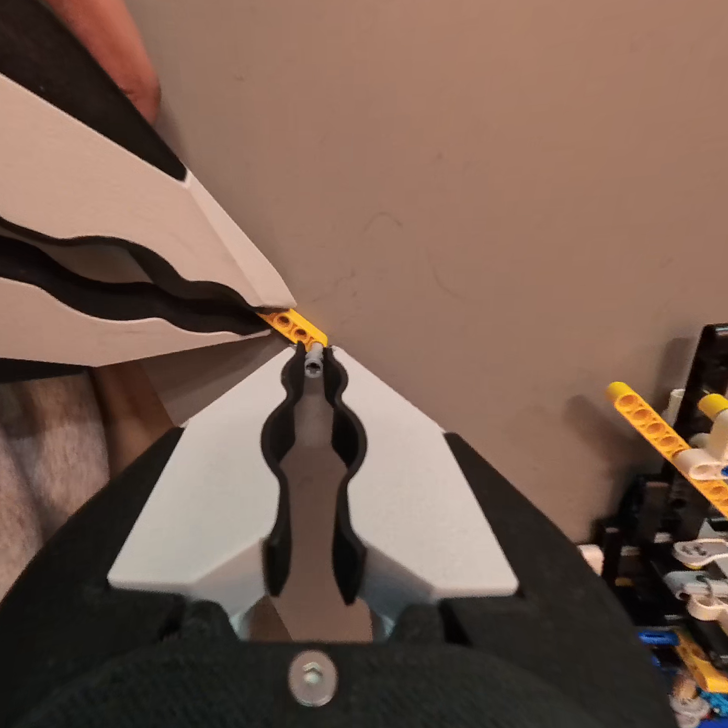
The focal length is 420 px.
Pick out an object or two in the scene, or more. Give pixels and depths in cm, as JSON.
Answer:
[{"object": "partly built model", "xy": [715, 536], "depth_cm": 19.2}]

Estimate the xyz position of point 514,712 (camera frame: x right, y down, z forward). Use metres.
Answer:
(0.016, 0.039, 0.048)

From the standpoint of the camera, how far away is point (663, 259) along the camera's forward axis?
0.513ft

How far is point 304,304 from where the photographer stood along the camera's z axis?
16.0 cm

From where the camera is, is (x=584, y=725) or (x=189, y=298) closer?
(x=584, y=725)

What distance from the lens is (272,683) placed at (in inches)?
1.82

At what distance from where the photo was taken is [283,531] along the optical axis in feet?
0.229

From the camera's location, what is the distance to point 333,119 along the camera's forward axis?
13.4 centimetres

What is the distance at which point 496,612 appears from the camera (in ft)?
0.202

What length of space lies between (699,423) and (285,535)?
0.533 feet

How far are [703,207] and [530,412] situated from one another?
85 millimetres

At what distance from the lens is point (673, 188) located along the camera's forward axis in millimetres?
147

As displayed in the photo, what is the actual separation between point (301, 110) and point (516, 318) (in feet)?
0.335

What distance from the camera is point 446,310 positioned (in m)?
0.162

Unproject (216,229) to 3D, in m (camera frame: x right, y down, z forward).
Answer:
(-0.041, -0.036, 0.110)
